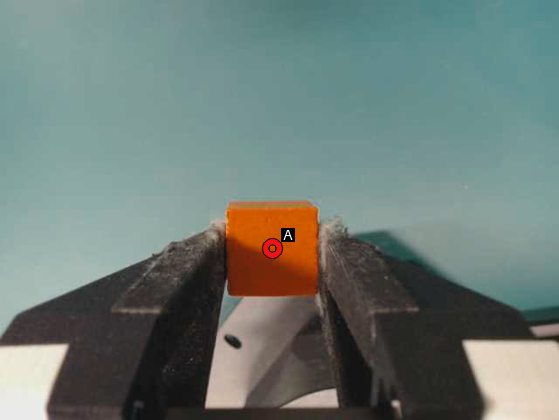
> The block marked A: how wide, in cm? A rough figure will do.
2
